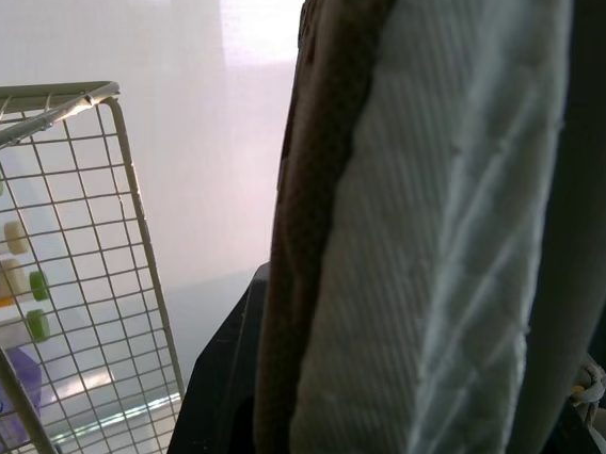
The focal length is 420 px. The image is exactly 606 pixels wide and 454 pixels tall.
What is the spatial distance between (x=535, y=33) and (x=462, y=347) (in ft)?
0.132

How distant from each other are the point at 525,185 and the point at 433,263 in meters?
0.015

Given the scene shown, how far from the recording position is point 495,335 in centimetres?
5.7

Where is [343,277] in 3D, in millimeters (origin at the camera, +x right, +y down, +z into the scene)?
(5, 6, 53)

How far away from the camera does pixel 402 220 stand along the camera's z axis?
0.168 feet

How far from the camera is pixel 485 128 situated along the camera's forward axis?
5.0cm

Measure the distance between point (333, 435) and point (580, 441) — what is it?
3.9 cm

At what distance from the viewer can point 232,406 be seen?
6.2 centimetres

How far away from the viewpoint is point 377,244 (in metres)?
0.052

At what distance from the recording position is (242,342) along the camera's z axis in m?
0.070

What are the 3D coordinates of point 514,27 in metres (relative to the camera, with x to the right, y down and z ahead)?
(0.025, -0.023, 0.048)

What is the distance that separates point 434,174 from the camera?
5.0 cm

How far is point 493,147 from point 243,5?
808 mm

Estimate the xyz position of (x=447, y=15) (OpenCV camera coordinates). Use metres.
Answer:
(0.016, -0.024, 0.047)

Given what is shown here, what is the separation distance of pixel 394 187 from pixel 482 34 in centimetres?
2.0

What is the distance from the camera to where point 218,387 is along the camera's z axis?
6.5 centimetres

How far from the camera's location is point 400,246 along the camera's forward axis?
0.170 ft
